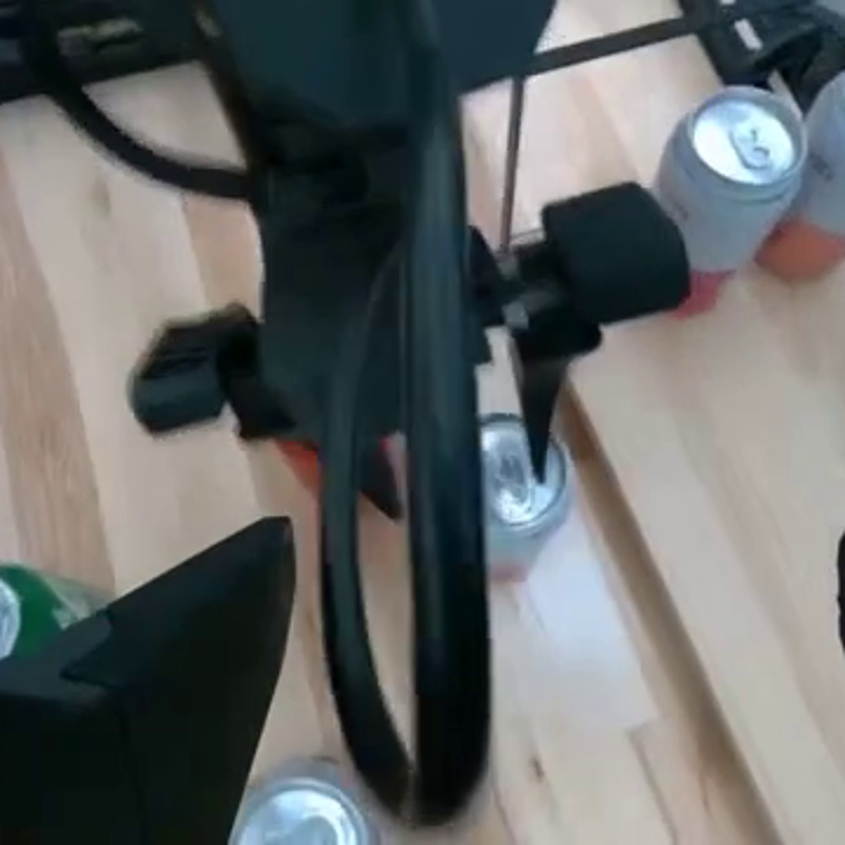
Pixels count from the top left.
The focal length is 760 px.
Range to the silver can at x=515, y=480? 346 mm
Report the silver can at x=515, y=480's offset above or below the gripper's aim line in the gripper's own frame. down by 89 mm
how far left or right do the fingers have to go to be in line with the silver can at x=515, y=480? left by 4 mm
